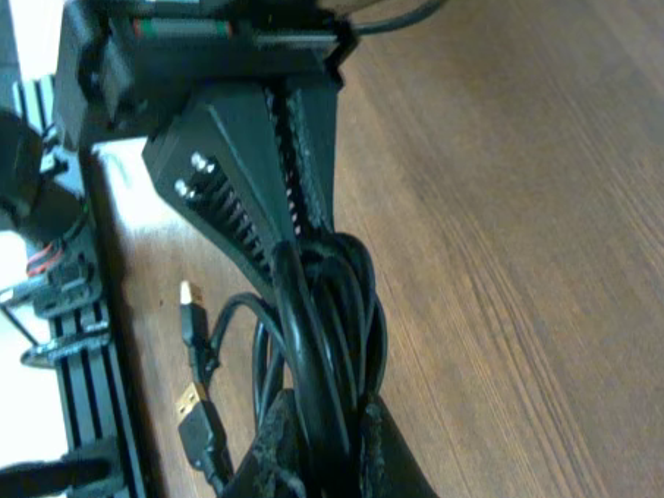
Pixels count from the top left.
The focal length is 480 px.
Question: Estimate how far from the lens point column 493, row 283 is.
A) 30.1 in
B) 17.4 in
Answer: B

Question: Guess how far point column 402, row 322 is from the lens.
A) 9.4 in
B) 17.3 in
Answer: B

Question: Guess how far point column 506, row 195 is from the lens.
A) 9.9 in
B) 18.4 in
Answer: B

